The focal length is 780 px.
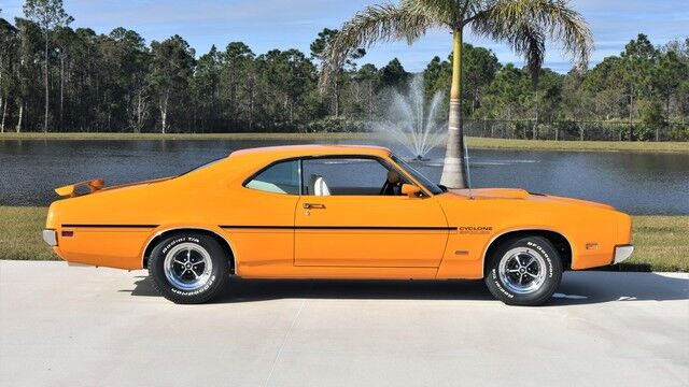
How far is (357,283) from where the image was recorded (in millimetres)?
7379

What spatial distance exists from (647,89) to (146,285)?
59.8 meters

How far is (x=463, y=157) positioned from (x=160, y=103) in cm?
6115

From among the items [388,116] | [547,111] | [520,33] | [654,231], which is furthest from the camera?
[388,116]

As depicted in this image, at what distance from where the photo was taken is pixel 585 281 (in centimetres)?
760

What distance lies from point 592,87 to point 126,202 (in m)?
67.8

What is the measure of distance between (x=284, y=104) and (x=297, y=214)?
7332 cm

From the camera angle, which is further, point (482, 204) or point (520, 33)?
point (520, 33)

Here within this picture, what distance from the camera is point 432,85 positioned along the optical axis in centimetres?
7738

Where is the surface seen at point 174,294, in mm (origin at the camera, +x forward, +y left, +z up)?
(6449, 1406, -835)

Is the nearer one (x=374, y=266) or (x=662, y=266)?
(x=374, y=266)

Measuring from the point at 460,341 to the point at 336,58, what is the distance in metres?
12.3

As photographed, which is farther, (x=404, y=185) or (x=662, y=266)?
(x=662, y=266)

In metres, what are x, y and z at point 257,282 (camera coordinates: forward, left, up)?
(7.38, 0.82, -0.84)

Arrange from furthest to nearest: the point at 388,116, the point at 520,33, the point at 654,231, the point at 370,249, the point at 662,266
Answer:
the point at 388,116 > the point at 520,33 > the point at 654,231 > the point at 662,266 > the point at 370,249

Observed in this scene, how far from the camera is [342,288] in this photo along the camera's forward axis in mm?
7152

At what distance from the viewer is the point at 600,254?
6426 mm

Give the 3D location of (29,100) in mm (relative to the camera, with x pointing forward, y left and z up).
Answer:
(69000, 27938, 8262)

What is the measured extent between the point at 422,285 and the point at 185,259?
224 cm

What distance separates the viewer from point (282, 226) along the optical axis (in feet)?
20.8

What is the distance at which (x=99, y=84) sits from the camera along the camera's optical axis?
75375 millimetres

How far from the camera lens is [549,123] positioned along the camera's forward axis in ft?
195

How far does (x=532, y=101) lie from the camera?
59688mm
